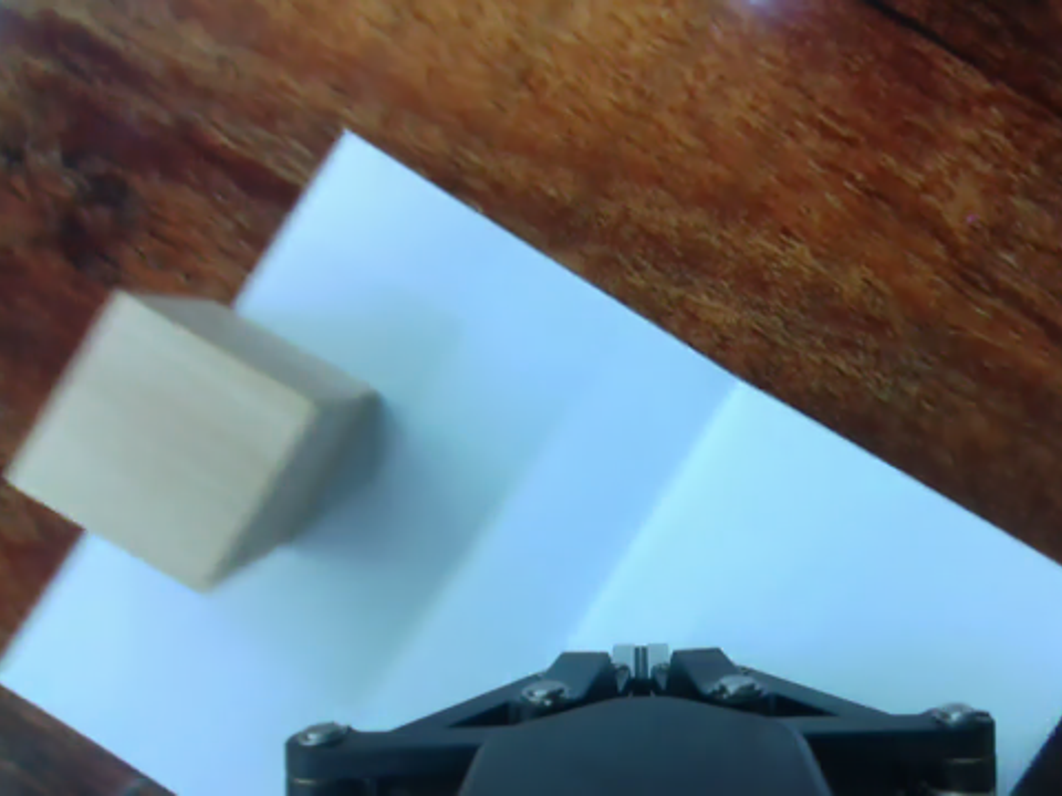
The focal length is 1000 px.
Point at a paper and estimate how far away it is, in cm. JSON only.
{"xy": [591, 500], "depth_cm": 32.3}
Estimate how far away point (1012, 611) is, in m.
0.324
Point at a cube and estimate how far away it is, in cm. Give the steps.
Pixel: (198, 421)
Edge pixels: (68, 365), (311, 506)
Apparent size = √((311 - 68)² + (506 - 365)²) = 281 px
Physical size ≈ 7.9 cm
Distance from the camera = focal length × physical size / apparent size = 1000 × 7.9 / 281 = 28.1 cm
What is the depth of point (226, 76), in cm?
32.0
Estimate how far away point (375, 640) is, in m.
0.324
